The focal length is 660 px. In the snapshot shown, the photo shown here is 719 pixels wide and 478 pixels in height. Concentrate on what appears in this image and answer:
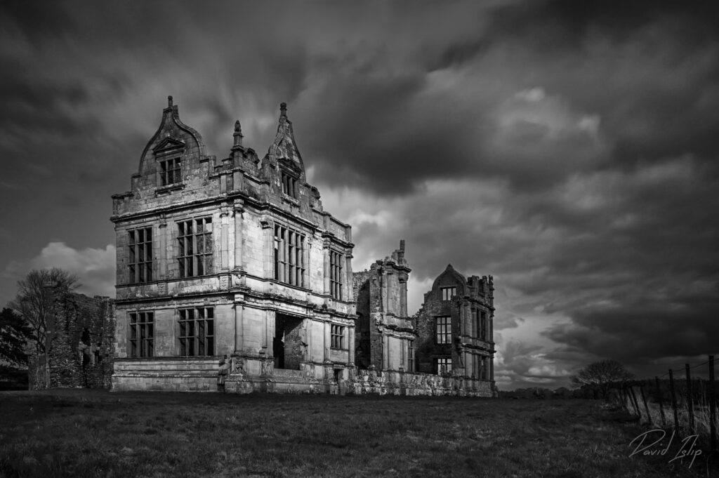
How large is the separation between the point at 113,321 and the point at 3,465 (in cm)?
3183

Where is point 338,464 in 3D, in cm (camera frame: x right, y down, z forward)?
(-42, 446, 1304)

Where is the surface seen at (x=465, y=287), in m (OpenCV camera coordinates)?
(9.92, 4.55, 61.78)

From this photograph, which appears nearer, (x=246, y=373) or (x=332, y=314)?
(x=246, y=373)

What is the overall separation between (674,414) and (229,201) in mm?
24010

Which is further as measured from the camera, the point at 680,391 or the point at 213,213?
the point at 213,213

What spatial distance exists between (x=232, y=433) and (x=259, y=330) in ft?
66.4

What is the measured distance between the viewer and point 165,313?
35750 mm

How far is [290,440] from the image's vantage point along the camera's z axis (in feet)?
49.0

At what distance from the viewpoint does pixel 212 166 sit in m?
35.9

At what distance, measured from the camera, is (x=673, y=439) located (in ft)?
54.0

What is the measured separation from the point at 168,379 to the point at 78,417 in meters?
19.5

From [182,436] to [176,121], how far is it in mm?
26797

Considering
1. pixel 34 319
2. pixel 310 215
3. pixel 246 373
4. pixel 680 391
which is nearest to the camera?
pixel 680 391

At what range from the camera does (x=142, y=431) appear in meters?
14.3

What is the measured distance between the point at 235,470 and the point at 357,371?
31009 mm

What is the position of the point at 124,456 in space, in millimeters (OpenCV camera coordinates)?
(-4321, 4004, 12109)

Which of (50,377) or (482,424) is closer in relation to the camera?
(482,424)

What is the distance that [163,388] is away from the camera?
34.2 m

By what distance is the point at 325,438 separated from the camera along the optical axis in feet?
50.7

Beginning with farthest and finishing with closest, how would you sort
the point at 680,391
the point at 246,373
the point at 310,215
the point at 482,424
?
the point at 310,215
the point at 246,373
the point at 680,391
the point at 482,424

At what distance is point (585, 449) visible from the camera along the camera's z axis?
1597 cm

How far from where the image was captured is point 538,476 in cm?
1309
